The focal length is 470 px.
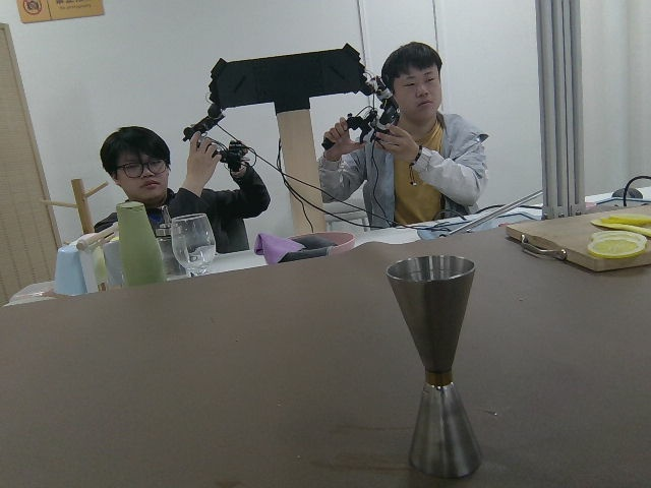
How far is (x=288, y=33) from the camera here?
98.85 inches

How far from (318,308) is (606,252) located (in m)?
0.339

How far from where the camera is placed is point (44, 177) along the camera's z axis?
2045mm

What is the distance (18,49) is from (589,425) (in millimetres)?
2879

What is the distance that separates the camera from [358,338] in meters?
0.459

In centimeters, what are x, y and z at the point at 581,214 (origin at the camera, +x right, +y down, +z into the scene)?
(43.9, -5.6, 81.4)

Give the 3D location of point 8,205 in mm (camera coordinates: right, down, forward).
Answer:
(-1283, -165, 1905)

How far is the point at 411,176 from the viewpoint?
1.686 metres

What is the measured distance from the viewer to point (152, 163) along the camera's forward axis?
1496mm

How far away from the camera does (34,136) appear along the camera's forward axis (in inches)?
78.85

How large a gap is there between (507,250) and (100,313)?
583 millimetres

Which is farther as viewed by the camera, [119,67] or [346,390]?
[119,67]

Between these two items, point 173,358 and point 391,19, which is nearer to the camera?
point 173,358

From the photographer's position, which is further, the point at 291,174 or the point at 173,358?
the point at 291,174

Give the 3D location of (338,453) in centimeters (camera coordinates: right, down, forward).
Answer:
(0.8, 12.8, 29.3)

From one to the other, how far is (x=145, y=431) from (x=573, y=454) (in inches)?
11.15

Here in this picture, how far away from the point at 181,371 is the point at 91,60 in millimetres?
2462

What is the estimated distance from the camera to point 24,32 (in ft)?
7.644

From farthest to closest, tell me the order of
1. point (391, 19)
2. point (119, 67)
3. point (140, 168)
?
1. point (391, 19)
2. point (119, 67)
3. point (140, 168)

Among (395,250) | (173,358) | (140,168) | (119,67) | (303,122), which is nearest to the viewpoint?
(173,358)

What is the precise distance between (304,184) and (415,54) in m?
0.593

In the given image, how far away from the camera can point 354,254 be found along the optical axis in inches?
30.76

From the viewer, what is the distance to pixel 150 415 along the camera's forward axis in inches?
14.50
